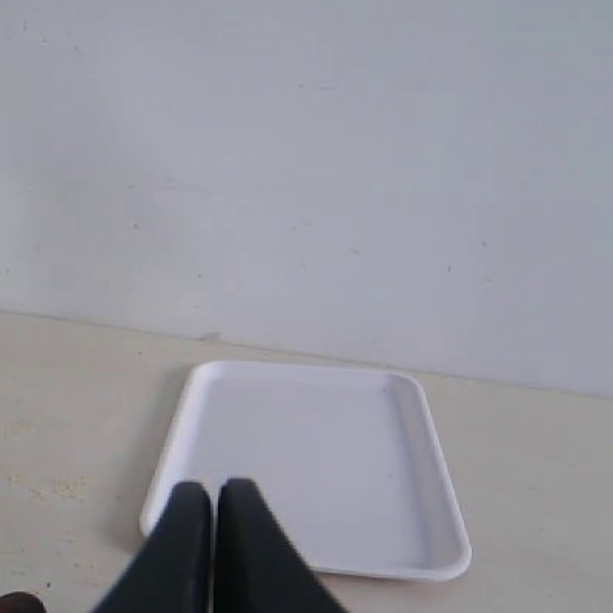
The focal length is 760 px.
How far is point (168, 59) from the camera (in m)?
0.635
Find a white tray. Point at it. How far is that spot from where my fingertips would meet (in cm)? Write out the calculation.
Where the fingertips would meet: pixel (216, 534), depth ≈ 12.0 cm
White tray: pixel (340, 449), depth ≈ 56.2 cm
Forward = object depth − fingertip depth = 56.2 − 12.0 = 44.2 cm
Right of the fingertips ≈ 9.0 cm
Down from the fingertips ≈ 5.4 cm
Distance = √(forward² + right² + down²) = √(44.2² + 9.0² + 5.4²) = 45.4 cm
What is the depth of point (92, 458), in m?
0.544
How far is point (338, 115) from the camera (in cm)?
61.7
